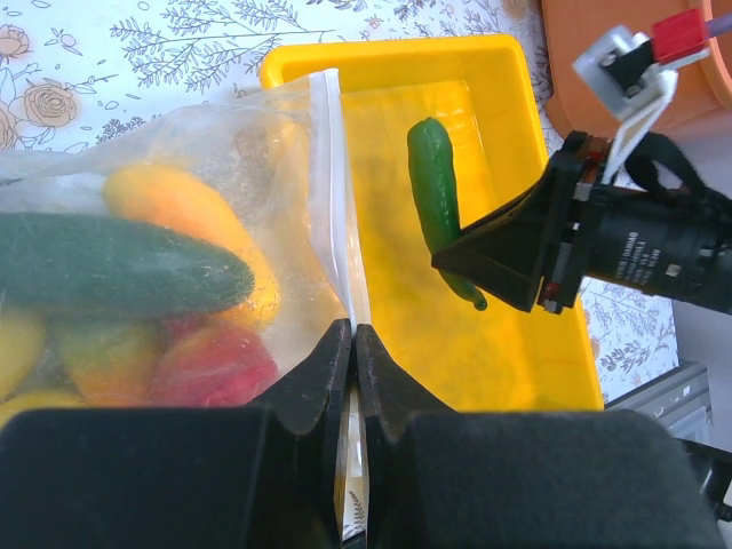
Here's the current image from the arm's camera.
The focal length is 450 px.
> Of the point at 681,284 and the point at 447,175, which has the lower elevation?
It's the point at 447,175.
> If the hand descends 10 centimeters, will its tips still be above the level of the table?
Yes.
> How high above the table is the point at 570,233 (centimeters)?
Its height is 16.3 centimeters.
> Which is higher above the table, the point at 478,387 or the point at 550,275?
The point at 550,275 is higher.
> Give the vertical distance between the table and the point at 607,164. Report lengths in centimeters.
It's 18.5 centimeters up.
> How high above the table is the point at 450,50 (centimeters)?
It's 6.0 centimeters up.
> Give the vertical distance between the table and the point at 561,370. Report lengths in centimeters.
Its height is 3.5 centimeters.
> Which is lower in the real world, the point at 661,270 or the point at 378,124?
It's the point at 378,124.
